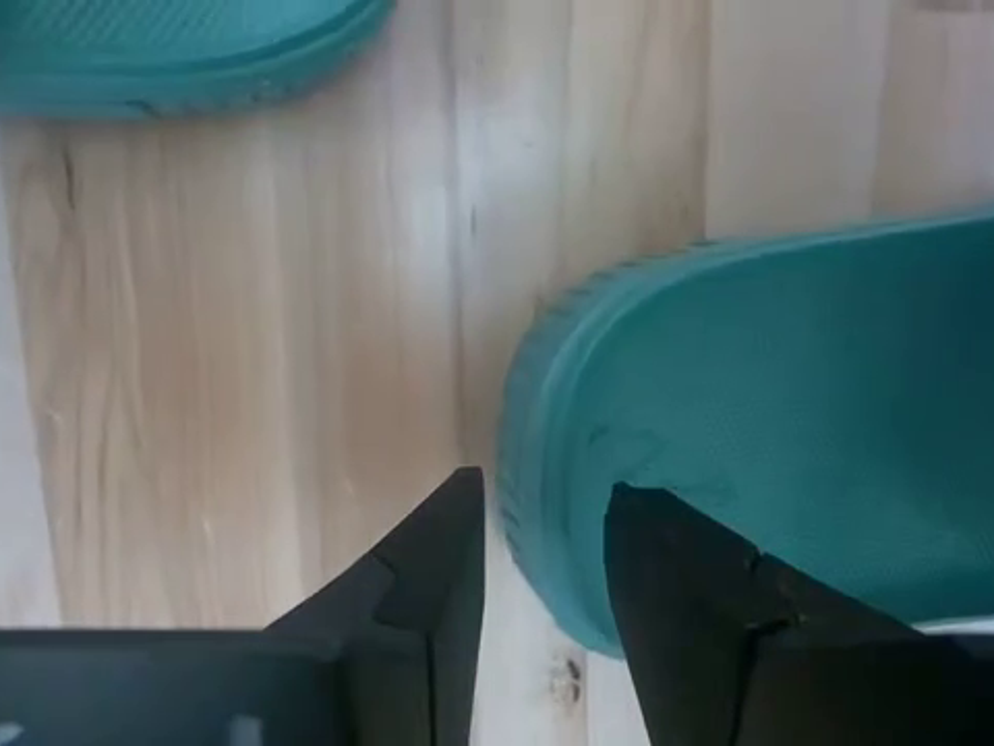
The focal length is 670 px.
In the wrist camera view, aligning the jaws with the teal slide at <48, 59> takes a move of 6.7 cm to the left and 6.4 cm up.
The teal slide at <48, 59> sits 8.8 cm from the camera.
